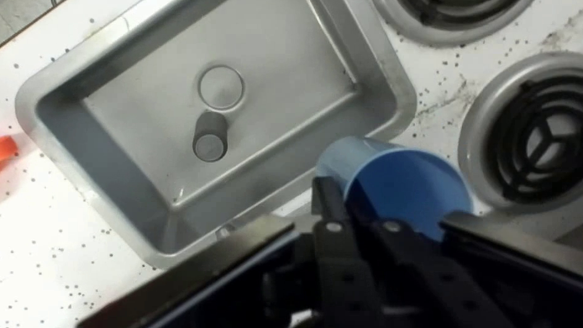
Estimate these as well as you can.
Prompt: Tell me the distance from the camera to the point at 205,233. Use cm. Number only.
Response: 35.7

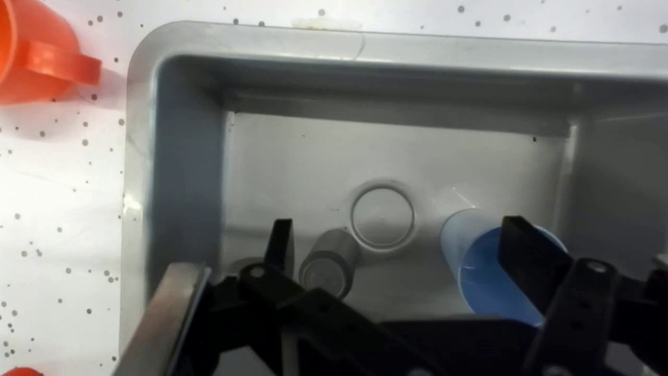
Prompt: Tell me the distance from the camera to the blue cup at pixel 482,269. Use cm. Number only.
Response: 18.1

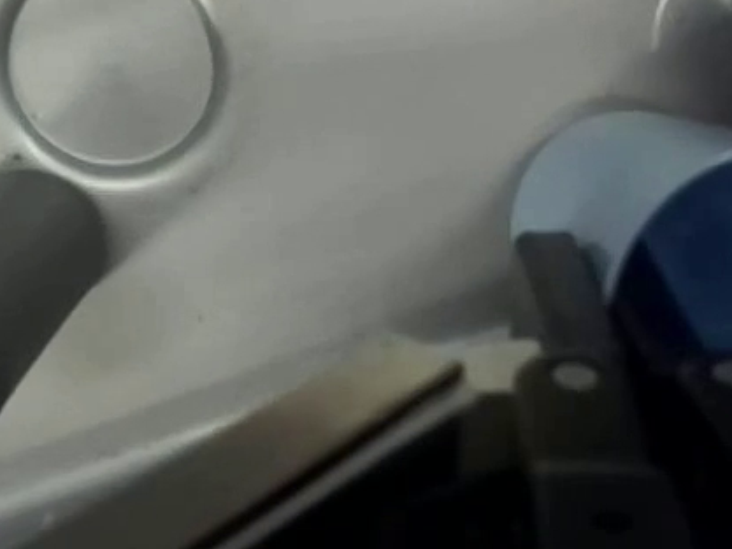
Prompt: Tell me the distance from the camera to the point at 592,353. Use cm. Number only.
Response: 13.4

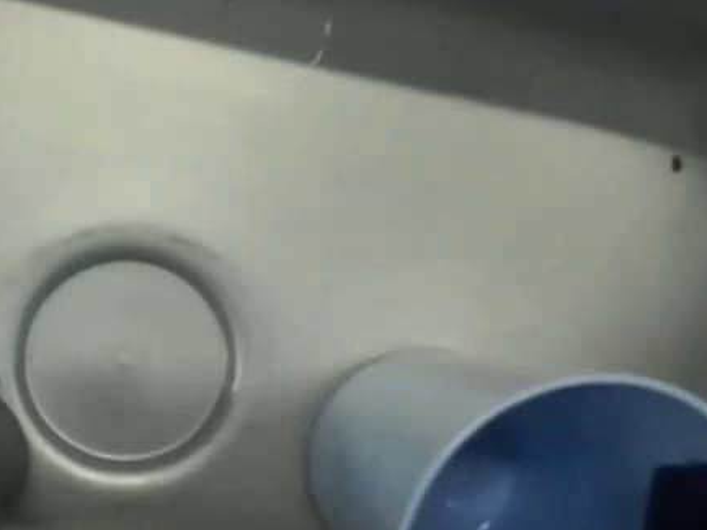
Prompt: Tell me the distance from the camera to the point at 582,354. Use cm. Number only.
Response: 22.4

